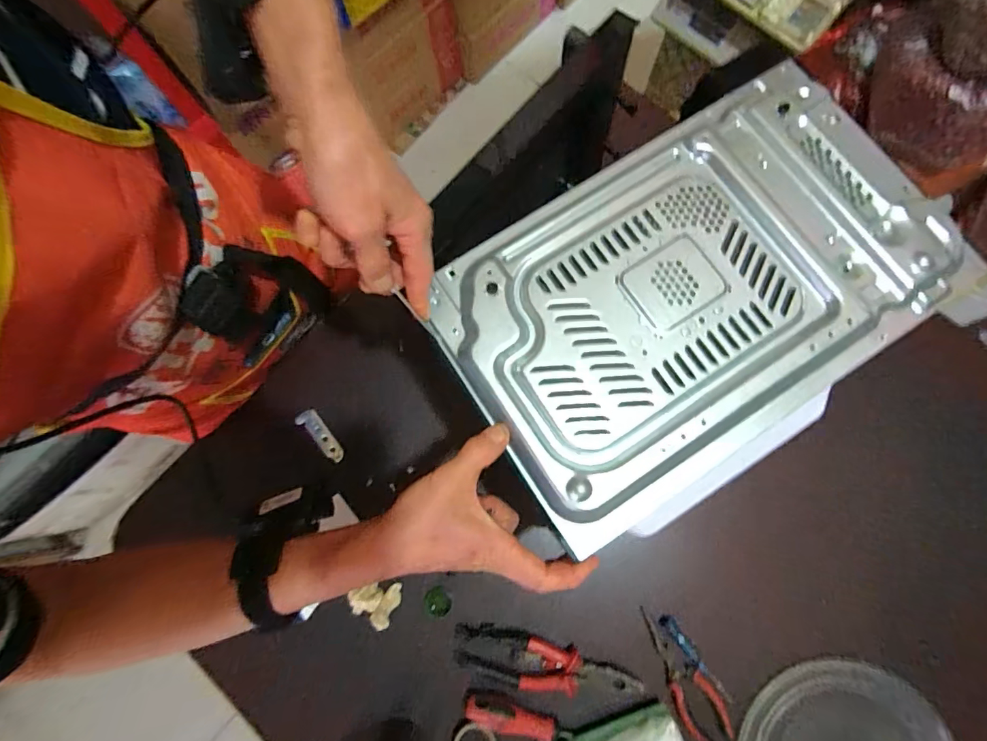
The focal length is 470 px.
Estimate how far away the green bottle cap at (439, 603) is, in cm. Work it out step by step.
Opposite edges: (438, 585), (438, 617)
True size across the line of sight ≈ 3.7 cm
Apparent size = 617 − 585 = 32 px
Distance = focal length × true size / apparent size = 470 × 3.7 / 32 = 54.3 cm
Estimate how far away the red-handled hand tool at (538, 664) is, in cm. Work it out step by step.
Opposite edges: (455, 645), (646, 690)
True size across the line of sight ≈ 22.5 cm
Apparent size = √((646 − 455)² + (690 − 645)²) = 196 px
Distance = focal length × true size / apparent size = 470 × 22.5 / 196 = 54.0 cm
